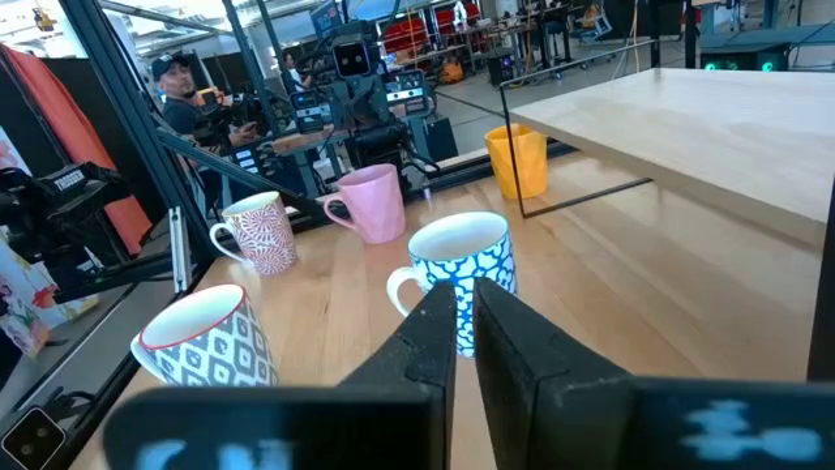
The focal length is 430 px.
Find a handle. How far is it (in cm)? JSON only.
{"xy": [218, 226], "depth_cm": 59.5}
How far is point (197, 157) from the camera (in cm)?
70.1
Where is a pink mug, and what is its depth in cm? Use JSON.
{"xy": [369, 187], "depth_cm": 58.8}
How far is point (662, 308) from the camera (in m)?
0.36
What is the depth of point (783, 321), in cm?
31.4
